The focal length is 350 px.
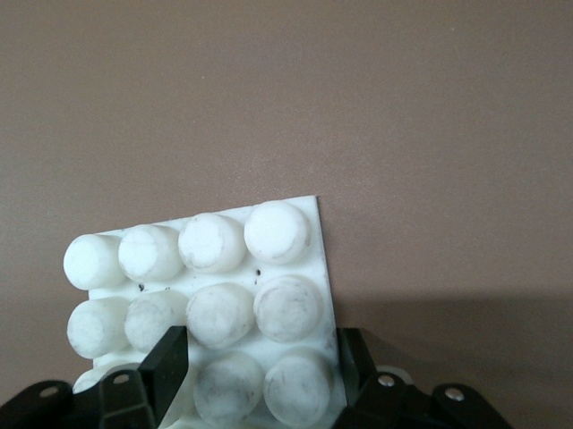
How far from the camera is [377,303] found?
156 mm

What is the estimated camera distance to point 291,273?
15.7cm

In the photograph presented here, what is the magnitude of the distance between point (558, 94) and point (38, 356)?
11.68 inches

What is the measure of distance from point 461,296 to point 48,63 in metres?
0.274

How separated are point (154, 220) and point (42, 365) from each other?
10.9 centimetres

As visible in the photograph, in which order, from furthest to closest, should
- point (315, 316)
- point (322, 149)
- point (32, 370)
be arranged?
point (32, 370) > point (322, 149) > point (315, 316)

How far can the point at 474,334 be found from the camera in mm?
145

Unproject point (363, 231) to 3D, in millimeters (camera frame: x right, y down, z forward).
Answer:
(35, 7, 160)

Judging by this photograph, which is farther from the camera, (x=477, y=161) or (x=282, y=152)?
(x=282, y=152)

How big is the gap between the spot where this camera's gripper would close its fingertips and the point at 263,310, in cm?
2.5

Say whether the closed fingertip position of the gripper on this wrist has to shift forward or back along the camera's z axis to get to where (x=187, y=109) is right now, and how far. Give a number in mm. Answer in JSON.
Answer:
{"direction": "forward", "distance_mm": 27}

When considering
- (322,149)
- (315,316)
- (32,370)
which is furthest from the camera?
(32,370)

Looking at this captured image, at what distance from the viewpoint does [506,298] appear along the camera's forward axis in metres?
0.143

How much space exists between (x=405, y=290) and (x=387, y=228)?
1.14 inches

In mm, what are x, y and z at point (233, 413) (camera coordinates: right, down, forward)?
(-24, 84, 146)

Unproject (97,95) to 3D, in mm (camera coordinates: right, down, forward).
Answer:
(-116, -73, 208)

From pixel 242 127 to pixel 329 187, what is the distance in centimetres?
5.7

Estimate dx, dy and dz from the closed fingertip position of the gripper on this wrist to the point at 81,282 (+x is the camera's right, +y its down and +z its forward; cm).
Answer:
(-9.0, -2.7, 0.3)

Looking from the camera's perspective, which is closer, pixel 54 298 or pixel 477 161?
pixel 477 161

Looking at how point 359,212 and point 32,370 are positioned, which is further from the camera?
point 32,370

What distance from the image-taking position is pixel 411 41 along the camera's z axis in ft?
0.537

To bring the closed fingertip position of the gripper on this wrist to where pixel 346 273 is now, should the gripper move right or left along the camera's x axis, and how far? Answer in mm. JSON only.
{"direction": "right", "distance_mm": 38}

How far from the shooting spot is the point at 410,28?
0.164 metres

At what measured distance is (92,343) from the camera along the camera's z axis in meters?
0.160

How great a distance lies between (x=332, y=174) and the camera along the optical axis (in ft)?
0.547

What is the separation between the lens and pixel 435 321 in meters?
0.149

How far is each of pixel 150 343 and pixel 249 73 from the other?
142 mm
